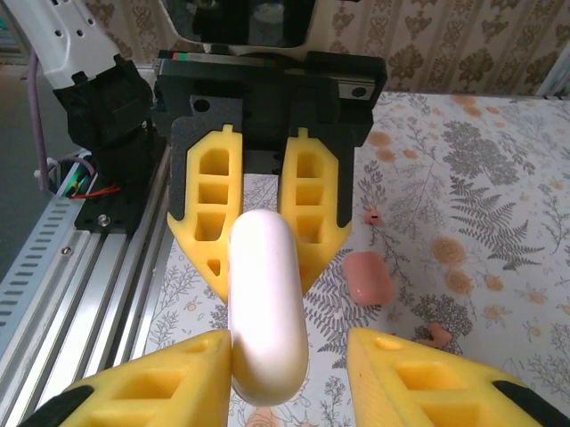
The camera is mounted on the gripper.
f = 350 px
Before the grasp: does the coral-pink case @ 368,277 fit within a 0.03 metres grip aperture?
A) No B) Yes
A
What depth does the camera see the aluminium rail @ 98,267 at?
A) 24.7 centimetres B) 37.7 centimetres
B
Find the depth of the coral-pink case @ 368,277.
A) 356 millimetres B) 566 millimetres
A
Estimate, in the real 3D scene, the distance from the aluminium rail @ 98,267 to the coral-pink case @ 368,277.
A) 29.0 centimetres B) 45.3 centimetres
A
